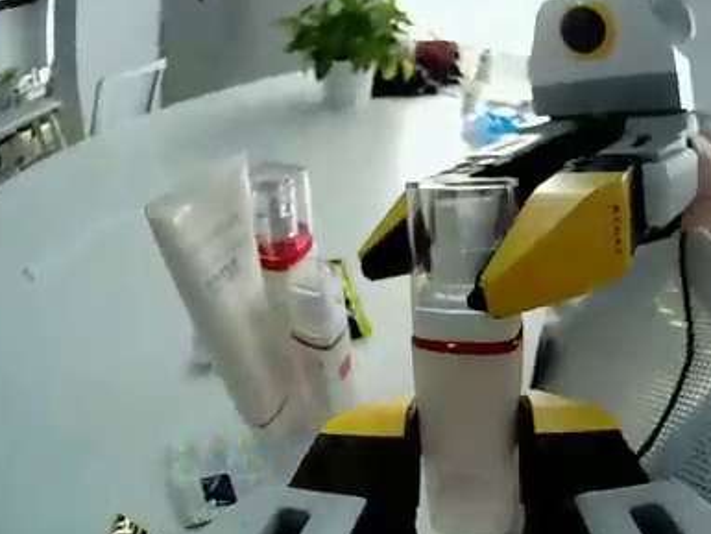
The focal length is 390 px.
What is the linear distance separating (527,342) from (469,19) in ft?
7.05

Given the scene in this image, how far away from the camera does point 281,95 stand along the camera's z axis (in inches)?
44.67

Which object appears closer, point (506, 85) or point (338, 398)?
point (338, 398)

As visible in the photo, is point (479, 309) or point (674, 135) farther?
point (674, 135)

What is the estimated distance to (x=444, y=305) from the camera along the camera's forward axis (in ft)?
0.29

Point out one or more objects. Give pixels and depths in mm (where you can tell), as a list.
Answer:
- bottle (466, 385): 89 mm
- black cable (689, 346)

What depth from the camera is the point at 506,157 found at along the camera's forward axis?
0.14 meters

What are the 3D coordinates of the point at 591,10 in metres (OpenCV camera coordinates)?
(0.095, -0.111, 0.118)

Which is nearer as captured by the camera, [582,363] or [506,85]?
[582,363]

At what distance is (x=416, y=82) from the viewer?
1.12m

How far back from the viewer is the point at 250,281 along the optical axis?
0.630 feet

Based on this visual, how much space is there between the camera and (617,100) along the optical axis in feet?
0.42

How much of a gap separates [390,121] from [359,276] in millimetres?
600

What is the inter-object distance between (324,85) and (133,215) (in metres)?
0.64

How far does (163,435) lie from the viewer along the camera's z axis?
0.826ft

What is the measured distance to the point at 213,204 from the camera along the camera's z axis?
16.4cm

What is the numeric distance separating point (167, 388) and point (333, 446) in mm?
260

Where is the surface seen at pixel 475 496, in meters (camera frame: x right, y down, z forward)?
(0.030, 0.067, 0.095)
